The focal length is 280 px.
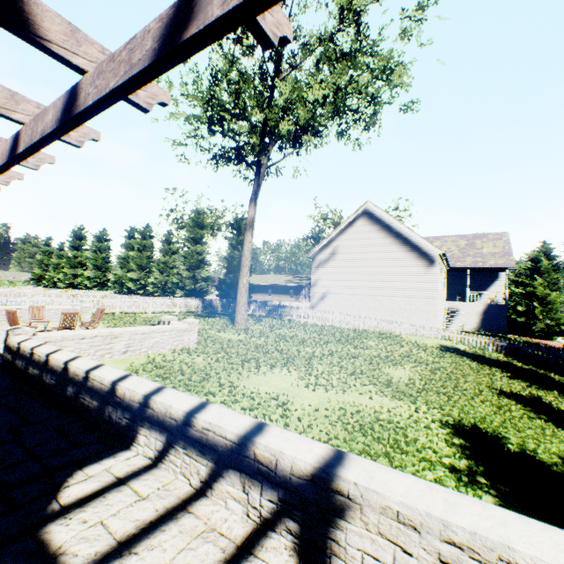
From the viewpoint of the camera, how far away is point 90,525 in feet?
8.10

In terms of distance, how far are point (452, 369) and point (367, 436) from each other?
26.5 ft

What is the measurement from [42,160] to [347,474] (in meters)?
3.54

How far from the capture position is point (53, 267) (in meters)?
56.7

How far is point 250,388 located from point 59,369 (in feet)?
12.6

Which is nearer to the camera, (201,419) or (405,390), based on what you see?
(201,419)

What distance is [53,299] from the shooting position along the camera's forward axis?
59.1 ft

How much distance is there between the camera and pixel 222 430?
9.23 ft

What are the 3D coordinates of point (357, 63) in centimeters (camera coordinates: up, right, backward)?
(1422, 491, -1839)

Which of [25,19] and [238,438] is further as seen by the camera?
[238,438]

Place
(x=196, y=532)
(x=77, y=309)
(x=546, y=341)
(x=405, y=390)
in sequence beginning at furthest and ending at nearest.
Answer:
(x=546, y=341) → (x=77, y=309) → (x=405, y=390) → (x=196, y=532)

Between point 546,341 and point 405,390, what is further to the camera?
point 546,341

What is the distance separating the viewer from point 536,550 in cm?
156

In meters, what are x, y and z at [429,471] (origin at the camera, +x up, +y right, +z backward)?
(-3.05, 2.38, -4.54)

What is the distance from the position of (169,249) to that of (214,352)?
34.7 metres

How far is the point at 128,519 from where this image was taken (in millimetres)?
2559

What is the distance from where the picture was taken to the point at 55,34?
1.14 metres

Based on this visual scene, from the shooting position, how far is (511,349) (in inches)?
627

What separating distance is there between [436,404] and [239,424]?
6.50 metres

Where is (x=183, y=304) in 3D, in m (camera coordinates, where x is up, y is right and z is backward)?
(-2.11, -9.22, -26.47)

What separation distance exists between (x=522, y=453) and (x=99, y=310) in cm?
1467

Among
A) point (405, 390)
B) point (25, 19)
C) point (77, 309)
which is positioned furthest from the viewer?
point (77, 309)

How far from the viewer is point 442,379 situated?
31.6ft
